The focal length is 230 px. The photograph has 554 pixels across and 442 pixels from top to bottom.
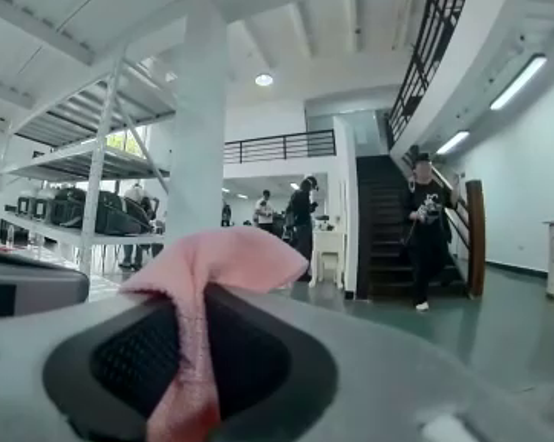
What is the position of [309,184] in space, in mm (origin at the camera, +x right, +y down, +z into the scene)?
(521, -558, 3682)

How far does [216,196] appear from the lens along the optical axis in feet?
4.117

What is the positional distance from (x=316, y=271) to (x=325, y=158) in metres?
3.590

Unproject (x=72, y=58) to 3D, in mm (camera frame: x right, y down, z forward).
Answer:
(-1905, -1538, 1253)

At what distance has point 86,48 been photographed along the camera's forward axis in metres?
1.347

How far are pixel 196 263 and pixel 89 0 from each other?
2344 mm

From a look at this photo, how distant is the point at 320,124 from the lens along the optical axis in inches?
246.79

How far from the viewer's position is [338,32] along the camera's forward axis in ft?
14.478

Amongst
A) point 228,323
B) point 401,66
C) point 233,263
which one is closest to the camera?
point 228,323

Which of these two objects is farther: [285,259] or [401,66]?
[401,66]

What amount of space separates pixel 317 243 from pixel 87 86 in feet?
10.925

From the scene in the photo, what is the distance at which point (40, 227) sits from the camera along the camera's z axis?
0.815m

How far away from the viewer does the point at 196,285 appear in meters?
0.103

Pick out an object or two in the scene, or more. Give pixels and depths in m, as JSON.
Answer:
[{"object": "pink cloth", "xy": [201, 279], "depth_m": 0.105}]

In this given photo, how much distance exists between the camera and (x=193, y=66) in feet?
3.686

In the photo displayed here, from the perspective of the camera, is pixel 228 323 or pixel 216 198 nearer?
pixel 228 323

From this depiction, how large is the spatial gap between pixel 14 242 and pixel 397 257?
4597mm

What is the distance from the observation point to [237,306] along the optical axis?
0.090 metres
